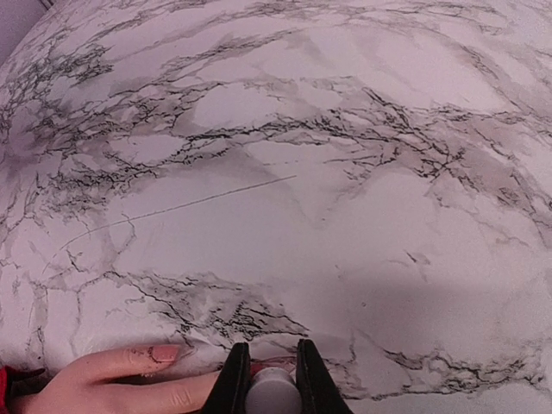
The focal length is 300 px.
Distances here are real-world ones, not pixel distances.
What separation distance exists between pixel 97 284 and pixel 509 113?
308 mm

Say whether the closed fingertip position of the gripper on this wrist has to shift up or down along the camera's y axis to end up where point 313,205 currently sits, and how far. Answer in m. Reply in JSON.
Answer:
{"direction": "up", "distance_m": 0.051}

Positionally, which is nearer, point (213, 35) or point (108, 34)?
point (213, 35)

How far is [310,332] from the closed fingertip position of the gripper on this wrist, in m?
0.049

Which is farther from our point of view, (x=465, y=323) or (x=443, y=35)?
(x=443, y=35)

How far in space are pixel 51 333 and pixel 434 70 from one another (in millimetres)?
345

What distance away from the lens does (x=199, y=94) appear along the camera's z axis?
216 mm

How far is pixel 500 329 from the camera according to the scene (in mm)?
112

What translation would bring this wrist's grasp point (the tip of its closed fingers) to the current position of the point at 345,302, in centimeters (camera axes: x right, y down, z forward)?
(3.7, -0.3, 4.5)

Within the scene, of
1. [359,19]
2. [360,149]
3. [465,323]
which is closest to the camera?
[465,323]

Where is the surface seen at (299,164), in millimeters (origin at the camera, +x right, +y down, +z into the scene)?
(18, -23, 173)

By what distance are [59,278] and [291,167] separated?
19.0cm

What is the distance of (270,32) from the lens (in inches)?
8.98

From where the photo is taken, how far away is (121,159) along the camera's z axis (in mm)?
210

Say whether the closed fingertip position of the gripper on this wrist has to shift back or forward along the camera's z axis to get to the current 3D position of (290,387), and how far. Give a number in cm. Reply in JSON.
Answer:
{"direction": "back", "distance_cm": 2.8}

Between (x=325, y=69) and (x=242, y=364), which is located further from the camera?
(x=325, y=69)

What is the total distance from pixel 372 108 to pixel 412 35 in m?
0.092

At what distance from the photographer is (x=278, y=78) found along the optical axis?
0.669ft

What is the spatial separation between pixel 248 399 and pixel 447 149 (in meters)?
0.167

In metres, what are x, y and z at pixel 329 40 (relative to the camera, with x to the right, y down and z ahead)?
(0.049, -0.131, 0.210)

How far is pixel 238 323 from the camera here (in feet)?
0.481

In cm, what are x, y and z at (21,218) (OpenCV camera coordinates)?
(-24.2, 1.4, 22.1)

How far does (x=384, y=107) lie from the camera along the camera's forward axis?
176mm

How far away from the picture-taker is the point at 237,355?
0.253 feet

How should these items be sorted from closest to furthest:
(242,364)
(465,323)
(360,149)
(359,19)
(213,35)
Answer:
(242,364), (465,323), (360,149), (359,19), (213,35)

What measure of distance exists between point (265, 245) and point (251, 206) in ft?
0.081

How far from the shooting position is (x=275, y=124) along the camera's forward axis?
18.8 centimetres
